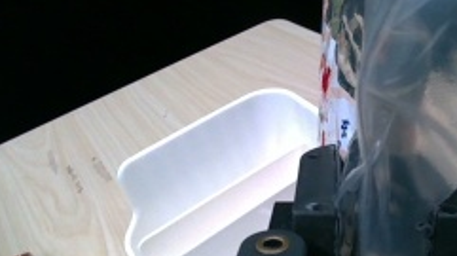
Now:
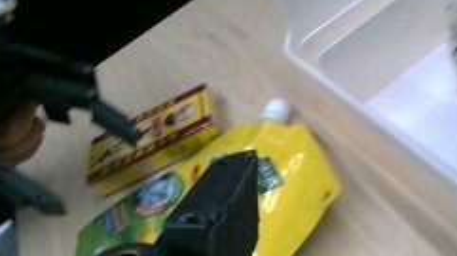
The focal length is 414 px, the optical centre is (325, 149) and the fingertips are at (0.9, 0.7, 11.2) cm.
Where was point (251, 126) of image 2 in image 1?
out of view
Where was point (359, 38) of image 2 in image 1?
[208, 251]
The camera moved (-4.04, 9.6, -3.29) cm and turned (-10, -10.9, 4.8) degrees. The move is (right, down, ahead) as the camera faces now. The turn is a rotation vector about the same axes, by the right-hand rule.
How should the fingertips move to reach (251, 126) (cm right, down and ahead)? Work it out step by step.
Match in image 1: out of view, so can't triangulate
Depth by eye ~ 34.4 cm
Right of the camera = (x - centre x) * depth / focal length = (251 - 325) * 34.4 / 414 = -6.1 cm
Down from the camera = (y - centre y) * depth / focal length = (126 - 149) * 34.4 / 414 = -1.9 cm
Offset = (right, down, depth) - fingertips = (-6.1, -1.9, 34.4) - (0.9, 0.7, 11.2) = (-7.0, -2.6, 23.2) cm
Is that point where the fingertips would close? no
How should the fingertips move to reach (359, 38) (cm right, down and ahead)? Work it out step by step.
Match in image 1: (208, 251)
Lens distortion: small
With the camera's turn undone = (208, 251) rotated by (10, 10.9, -4.8) degrees = (297, 180)
Disparity in y = 180 - 38 = 142 px
Pixels from centre = 180 - 149 = 31 px
Depth = (focal length * move down - pixels from centre * move ahead) / disparity = (414 * 9.6 - 31 * (-3.29)) / 142 = (3974.4 - (-101.99)) / 142 = 4076.39 / 142 = 28.7 cm
Right of the camera = (x - centre x) * depth / focal length = (359 - 325) * 28.7 / 414 = 2.4 cm
Down from the camera = (y - centre y) * depth / focal length = (38 - 149) * 28.7 / 414 = -7.7 cm
Offset = (right, down, depth) - fingertips = (2.4, -7.7, 28.7) - (0.9, 0.7, 11.2) = (1.5, -8.4, 17.5) cm
Is that point where the fingertips would close? no
